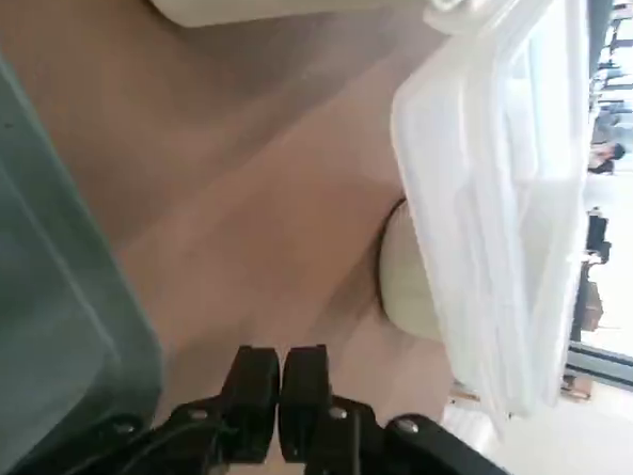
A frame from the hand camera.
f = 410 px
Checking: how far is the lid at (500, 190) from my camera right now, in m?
approximately 0.108 metres
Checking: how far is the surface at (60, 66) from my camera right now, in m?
approximately 0.126 metres
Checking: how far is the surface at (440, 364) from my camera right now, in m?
approximately 0.576 metres
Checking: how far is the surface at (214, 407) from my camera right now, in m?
approximately 0.105 metres
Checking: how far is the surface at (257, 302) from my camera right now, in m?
approximately 0.224 metres
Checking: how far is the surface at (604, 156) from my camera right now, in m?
approximately 5.430 metres
